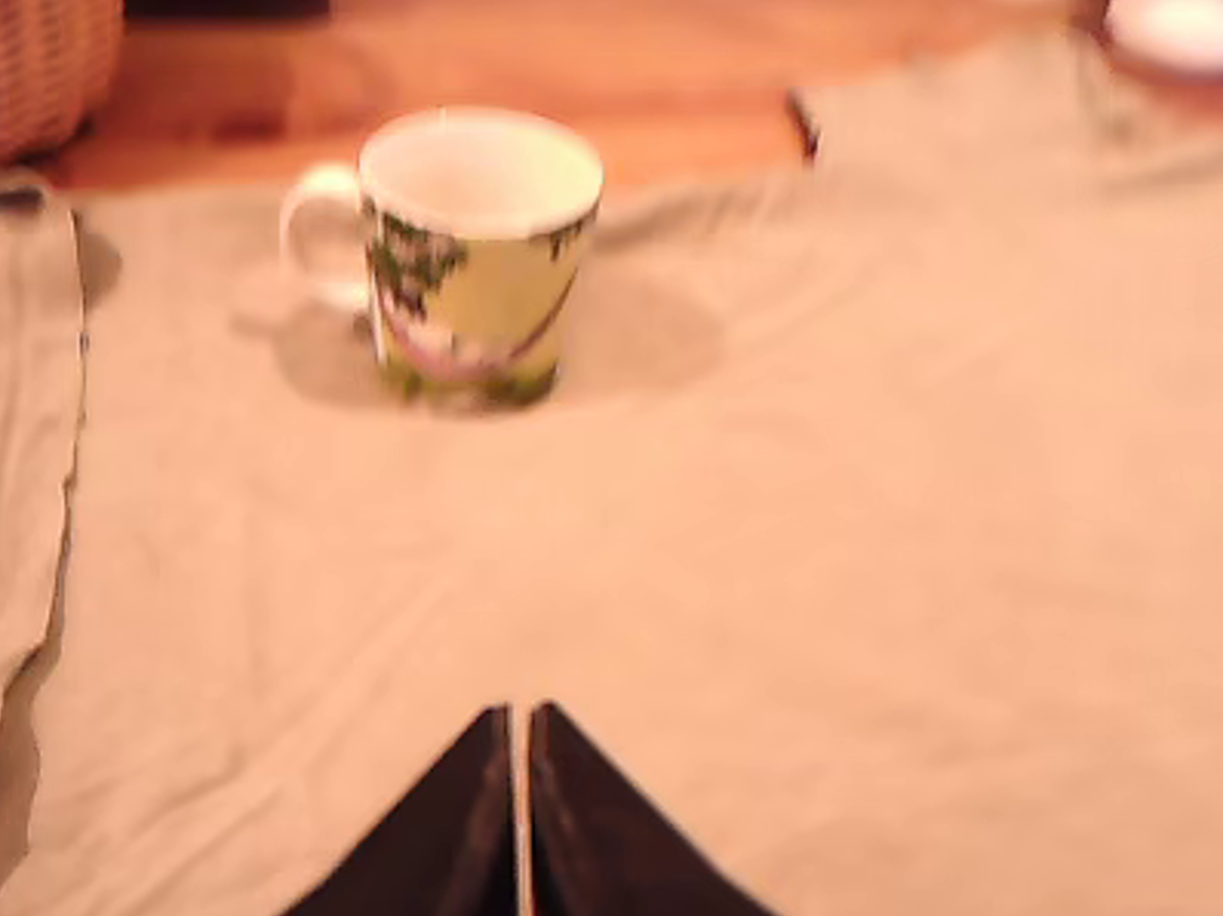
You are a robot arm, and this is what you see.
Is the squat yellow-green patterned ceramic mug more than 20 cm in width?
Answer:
no
